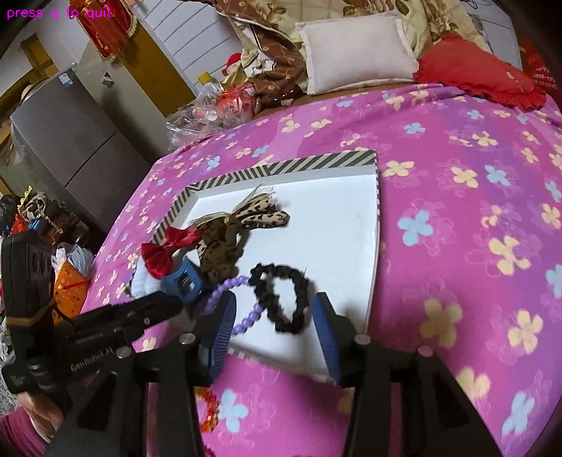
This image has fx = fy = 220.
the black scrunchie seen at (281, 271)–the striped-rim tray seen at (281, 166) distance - 149 mm
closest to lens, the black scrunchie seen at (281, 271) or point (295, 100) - the black scrunchie seen at (281, 271)
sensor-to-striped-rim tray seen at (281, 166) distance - 284 mm
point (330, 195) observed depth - 252 mm
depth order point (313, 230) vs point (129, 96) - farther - point (129, 96)
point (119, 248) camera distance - 489 mm
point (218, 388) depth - 157 mm
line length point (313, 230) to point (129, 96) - 1792 mm
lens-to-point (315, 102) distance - 497 mm
